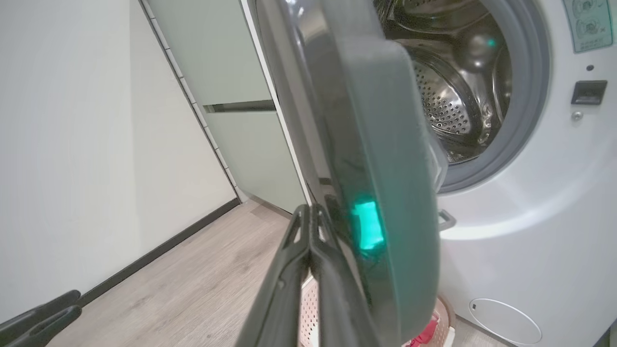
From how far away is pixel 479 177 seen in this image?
0.345m

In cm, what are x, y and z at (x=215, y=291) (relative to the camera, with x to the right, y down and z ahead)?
(-32.4, 33.7, 81.0)

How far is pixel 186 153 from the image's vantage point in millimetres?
1051

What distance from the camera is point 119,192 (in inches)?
36.47

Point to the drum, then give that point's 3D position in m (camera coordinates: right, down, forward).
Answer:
(443, 101), at (0.390, -0.271, 0.678)

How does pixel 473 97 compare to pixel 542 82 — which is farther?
pixel 473 97

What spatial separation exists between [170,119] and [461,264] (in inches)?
43.64

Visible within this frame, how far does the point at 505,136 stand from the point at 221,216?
3.957 ft

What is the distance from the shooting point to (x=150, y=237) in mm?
1051

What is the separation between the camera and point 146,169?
966mm

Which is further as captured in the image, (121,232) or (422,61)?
(121,232)

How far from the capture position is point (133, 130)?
2.954 feet

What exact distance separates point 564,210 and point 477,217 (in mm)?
113

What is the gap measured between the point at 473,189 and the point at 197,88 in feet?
3.198

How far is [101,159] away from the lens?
2.824 feet

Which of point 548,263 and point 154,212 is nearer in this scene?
point 548,263

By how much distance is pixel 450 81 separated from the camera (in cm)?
63.4

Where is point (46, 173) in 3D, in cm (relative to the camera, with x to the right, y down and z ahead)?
(-90.9, -7.2, 76.9)
